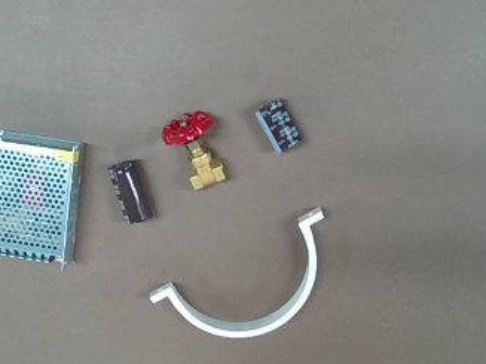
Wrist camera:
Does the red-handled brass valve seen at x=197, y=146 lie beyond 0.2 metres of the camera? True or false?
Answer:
True
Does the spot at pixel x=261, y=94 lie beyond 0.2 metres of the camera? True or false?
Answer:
True
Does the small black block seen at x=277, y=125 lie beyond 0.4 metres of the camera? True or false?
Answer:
True
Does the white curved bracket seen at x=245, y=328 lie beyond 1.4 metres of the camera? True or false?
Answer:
False
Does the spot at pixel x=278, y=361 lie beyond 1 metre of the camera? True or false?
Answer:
False
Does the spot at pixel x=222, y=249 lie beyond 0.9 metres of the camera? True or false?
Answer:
False
